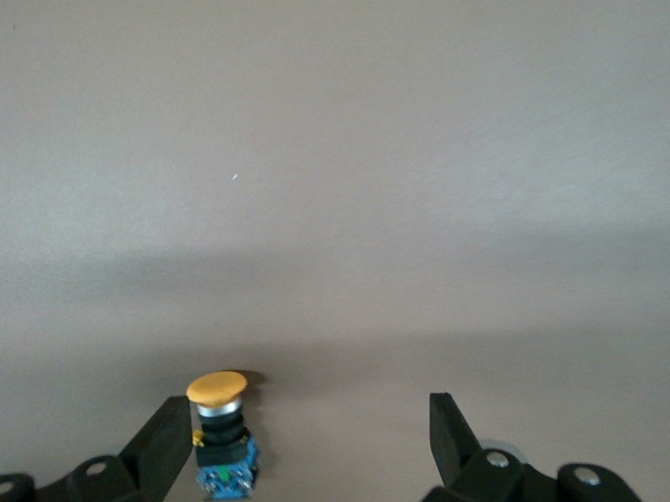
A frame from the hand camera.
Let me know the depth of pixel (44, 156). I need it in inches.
10.9 in.
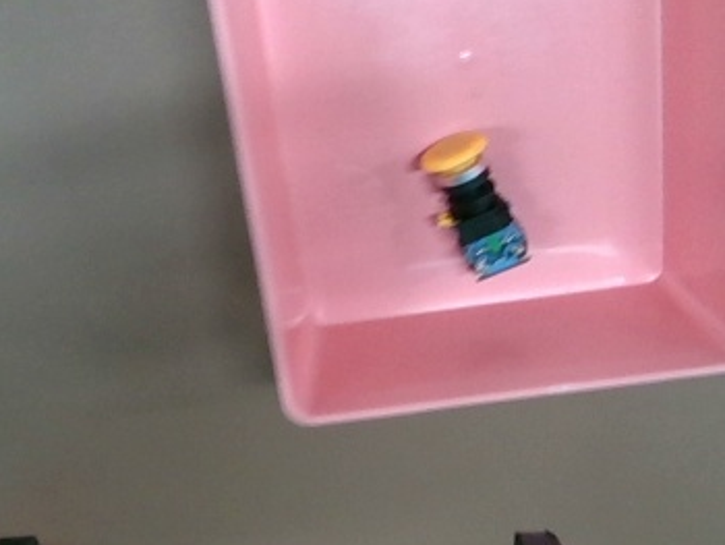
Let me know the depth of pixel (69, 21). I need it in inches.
17.1 in.
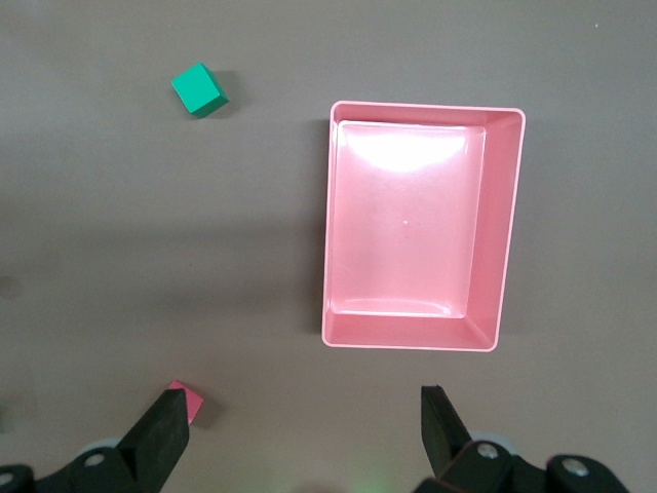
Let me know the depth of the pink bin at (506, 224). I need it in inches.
20.6 in.
